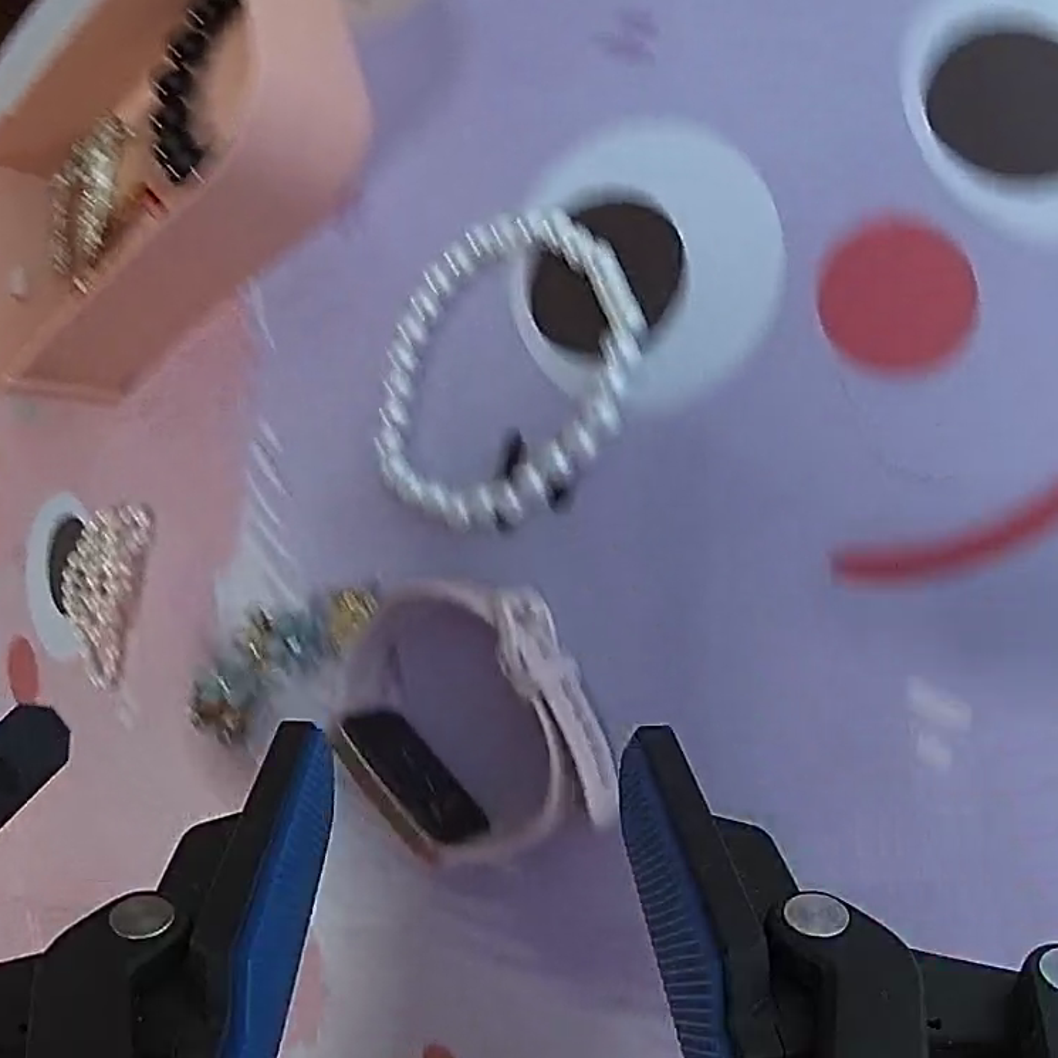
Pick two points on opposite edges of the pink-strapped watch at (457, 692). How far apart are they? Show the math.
Actual size ~ 7.1 cm
Edge pixels: (425, 581), (505, 858)
Size in pixels = sqrt((505 - 425)**2 + (858 - 581)**2) = 288 px
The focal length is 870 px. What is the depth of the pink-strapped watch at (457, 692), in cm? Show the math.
Distance from the camera = focal length * actual size / size in pixels = 870 * 7.1 / 288 = 21.4 cm
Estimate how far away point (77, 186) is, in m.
0.325
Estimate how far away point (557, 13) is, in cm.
19.9
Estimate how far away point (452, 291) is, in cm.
21.6
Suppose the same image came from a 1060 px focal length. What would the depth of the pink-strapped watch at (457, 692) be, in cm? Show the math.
Distance from the camera = focal length * actual size / size in pixels = 1060 * 7.1 / 288 = 26.1 cm
